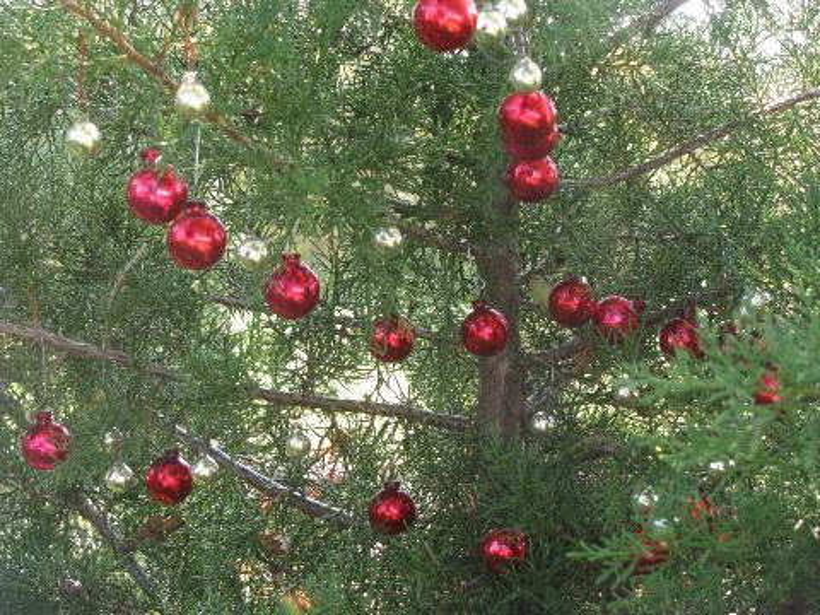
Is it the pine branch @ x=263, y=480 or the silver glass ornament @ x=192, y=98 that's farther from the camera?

Looks like the pine branch.

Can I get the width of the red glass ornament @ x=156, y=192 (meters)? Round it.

Somewhere near 0.06 meters.

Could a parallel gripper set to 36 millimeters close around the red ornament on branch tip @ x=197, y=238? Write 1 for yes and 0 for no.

0

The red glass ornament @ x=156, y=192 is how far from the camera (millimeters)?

It's about 1726 millimeters away.

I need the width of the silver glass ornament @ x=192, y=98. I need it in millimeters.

Maybe 32 millimeters.

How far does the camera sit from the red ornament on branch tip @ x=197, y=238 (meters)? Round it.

Its depth is about 1.74 meters.

